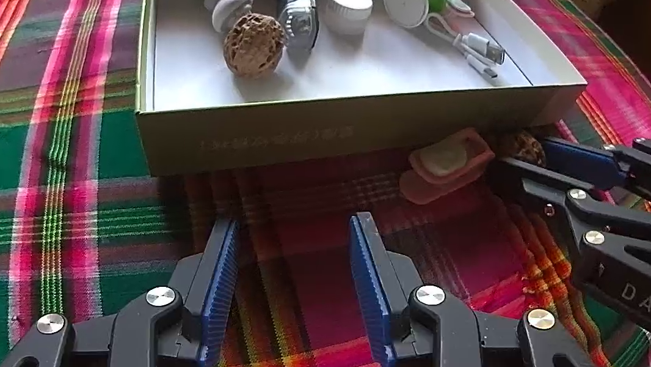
(1) Which way must the brown pitted ball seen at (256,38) move to reach the shallow green-sided box seen at (409,107), left or right?
A. left B. right
Solution: B
(2) In the image, is the brown pitted ball up or down from the shallow green-sided box seen at (409,107)?
A. up B. down
Solution: A
(3) Would a finger opening of 1 cm be wide enough for the brown pitted ball?
A. No B. Yes
Solution: A
